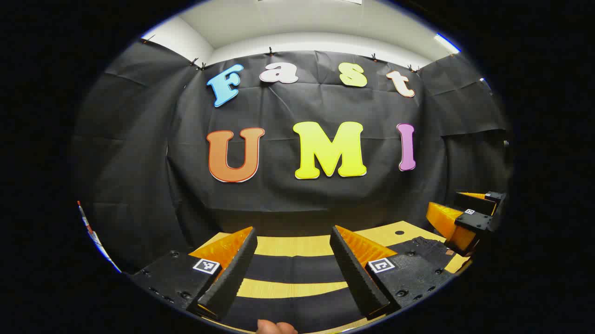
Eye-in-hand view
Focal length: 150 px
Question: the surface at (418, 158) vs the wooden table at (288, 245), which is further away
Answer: The surface at (418, 158)

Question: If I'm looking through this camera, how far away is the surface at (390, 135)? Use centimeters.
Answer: 77.7 cm

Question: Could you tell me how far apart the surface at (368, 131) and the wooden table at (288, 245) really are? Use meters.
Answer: 0.807 m

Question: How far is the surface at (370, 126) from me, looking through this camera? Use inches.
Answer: 30.4 in

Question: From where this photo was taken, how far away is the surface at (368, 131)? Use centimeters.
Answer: 77.0 cm

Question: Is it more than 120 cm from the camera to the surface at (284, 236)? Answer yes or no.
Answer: No

